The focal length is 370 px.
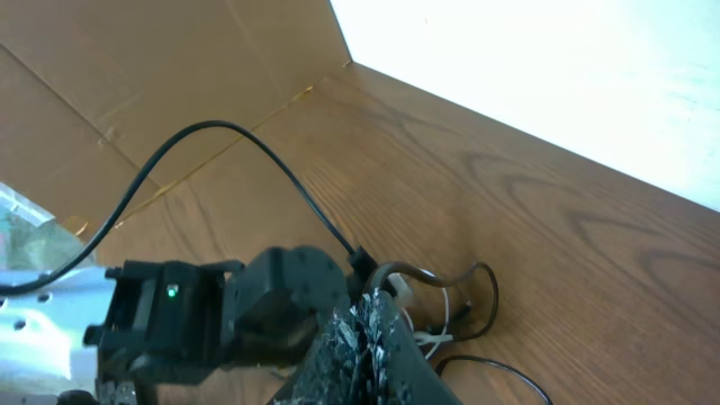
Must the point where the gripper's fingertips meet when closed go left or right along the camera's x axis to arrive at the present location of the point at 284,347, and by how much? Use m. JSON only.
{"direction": "left", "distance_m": 0.054}

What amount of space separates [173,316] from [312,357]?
0.756ft

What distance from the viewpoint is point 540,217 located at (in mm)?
518

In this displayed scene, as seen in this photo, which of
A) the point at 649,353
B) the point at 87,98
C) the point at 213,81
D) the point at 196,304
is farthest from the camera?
the point at 213,81

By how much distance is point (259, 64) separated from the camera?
34.98 inches

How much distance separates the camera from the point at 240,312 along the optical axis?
259 millimetres

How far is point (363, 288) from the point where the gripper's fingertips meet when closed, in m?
0.258

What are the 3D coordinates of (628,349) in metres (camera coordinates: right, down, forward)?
(0.289, 0.158, 0.385)

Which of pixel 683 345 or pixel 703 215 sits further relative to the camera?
pixel 703 215

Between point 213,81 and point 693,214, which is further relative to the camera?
point 213,81

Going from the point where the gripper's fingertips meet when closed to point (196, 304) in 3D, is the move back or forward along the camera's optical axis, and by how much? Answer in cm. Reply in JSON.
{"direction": "forward", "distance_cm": 17.8}

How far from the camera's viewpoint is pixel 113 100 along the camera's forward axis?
767mm

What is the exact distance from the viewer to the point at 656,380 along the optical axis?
0.361 m

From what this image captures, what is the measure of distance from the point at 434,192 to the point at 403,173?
7.9 centimetres

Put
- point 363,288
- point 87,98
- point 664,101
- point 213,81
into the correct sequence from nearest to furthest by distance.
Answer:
point 363,288 < point 664,101 < point 87,98 < point 213,81

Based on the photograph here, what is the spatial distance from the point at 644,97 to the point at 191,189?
0.873 metres

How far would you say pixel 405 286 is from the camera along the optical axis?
1.165 ft

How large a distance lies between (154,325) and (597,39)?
0.537m

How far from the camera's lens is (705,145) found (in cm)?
40.7

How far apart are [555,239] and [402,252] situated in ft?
0.697

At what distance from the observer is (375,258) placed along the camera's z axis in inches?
22.56

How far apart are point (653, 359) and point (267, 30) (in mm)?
905

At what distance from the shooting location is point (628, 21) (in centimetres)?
39.0

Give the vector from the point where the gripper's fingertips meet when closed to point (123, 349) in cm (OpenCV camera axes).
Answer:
(-14.7, 5.9, 13.3)

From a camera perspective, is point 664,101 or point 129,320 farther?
point 664,101

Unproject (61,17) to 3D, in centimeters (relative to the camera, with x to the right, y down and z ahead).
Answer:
(-53.6, -33.3, 65.6)

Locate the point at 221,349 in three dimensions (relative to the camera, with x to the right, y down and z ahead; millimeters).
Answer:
(-99, 108, 265)
